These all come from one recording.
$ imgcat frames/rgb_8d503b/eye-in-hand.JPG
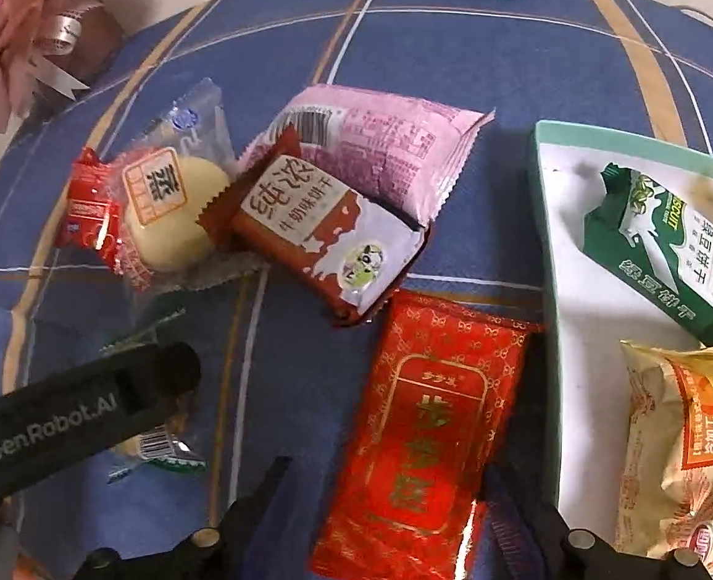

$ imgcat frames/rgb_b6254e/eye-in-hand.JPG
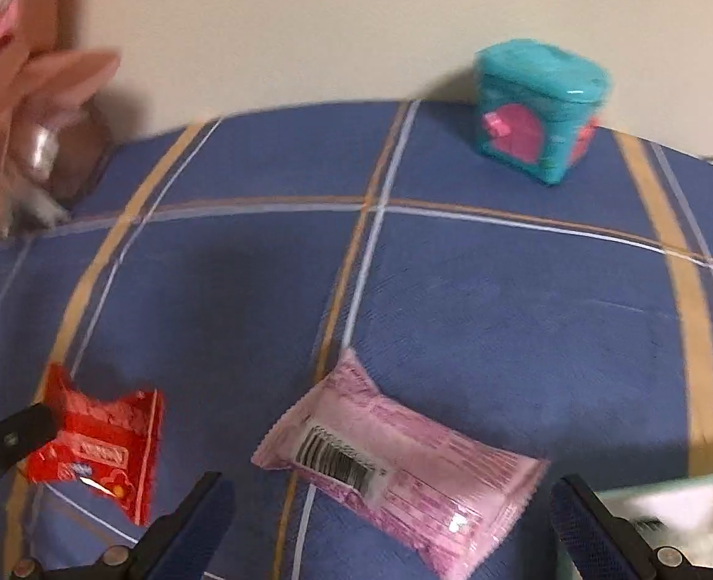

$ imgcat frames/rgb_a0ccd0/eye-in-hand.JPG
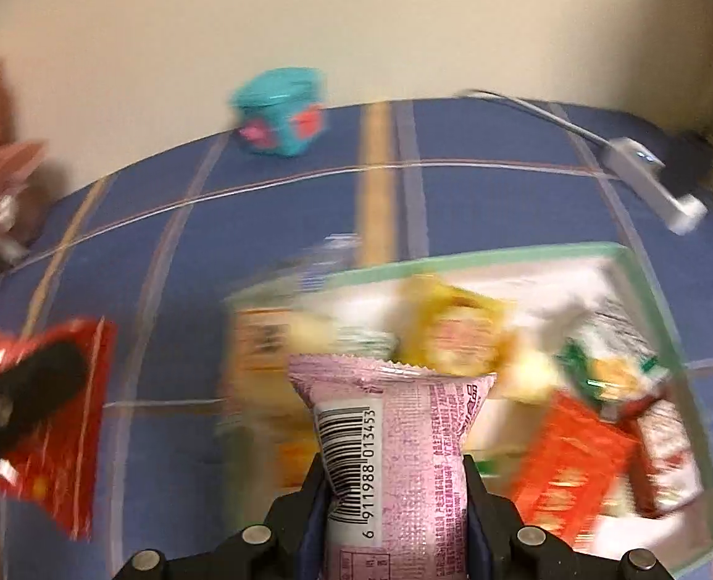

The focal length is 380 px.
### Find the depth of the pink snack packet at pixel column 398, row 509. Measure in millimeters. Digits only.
79

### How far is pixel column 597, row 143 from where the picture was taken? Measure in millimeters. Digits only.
361

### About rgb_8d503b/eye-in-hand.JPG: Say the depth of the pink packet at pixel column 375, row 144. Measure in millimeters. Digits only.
141

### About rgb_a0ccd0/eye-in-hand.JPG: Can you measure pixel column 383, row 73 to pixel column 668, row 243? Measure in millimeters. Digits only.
375

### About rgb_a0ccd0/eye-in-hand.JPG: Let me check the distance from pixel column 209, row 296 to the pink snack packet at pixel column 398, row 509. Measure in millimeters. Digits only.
262

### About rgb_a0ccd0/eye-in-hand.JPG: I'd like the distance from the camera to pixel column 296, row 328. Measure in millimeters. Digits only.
179

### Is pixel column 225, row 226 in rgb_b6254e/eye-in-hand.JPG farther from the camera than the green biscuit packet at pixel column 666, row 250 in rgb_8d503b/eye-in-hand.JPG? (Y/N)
Y

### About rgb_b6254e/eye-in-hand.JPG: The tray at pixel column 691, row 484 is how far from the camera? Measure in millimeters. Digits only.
106

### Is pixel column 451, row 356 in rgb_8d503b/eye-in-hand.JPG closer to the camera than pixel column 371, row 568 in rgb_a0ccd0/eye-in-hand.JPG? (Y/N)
N

